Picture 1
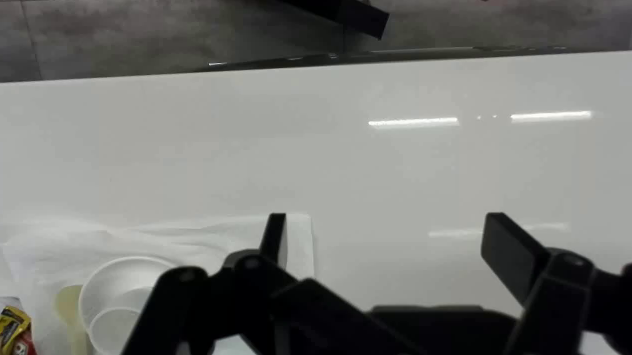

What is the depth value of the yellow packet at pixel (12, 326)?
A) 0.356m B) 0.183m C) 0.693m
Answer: A
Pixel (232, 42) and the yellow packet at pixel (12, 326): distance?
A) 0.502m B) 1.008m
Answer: B
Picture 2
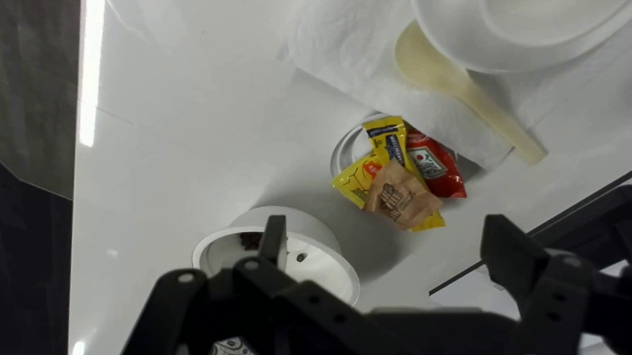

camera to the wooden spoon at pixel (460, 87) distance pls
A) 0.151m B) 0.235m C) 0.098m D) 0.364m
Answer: B
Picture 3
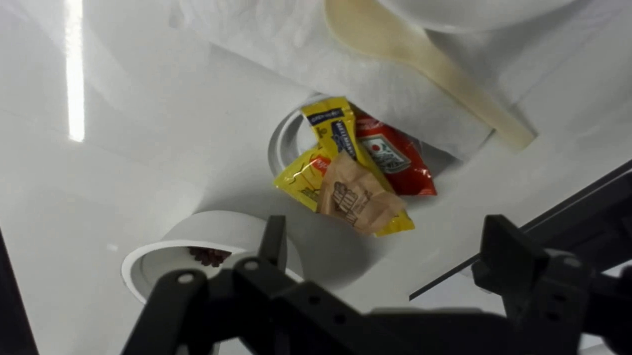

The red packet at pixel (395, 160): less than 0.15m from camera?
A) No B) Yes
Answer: A
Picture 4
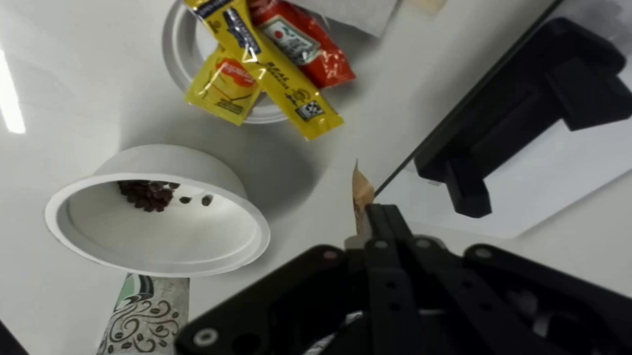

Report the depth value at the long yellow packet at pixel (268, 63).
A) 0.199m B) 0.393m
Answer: A
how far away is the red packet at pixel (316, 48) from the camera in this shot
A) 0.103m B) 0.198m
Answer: B
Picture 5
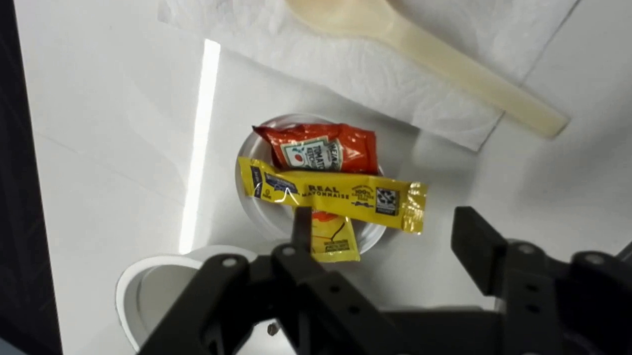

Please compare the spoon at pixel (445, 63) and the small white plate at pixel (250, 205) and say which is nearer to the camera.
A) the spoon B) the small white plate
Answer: A
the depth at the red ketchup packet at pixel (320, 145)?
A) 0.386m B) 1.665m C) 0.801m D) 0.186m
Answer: D
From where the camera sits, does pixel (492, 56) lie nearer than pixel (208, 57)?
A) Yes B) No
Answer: A
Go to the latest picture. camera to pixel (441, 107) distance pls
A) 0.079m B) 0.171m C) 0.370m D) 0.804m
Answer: B
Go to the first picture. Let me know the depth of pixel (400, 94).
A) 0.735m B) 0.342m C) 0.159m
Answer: B
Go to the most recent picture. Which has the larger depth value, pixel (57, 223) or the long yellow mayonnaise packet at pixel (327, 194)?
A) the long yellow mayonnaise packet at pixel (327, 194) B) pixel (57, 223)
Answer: B
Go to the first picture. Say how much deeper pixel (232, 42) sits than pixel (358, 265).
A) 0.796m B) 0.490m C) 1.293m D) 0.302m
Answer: A
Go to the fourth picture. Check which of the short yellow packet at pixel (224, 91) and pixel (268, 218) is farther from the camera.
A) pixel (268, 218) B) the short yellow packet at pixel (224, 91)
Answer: A
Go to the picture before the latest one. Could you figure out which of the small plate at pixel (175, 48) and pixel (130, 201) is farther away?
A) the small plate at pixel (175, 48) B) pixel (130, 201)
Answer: B
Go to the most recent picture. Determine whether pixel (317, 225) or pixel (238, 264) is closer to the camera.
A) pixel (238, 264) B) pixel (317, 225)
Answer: A
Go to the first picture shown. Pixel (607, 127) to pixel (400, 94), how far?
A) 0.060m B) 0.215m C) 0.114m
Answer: B
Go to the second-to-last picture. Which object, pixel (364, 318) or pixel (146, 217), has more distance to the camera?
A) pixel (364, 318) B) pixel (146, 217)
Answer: B
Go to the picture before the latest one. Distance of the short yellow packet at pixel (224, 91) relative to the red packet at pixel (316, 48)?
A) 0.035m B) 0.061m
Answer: B
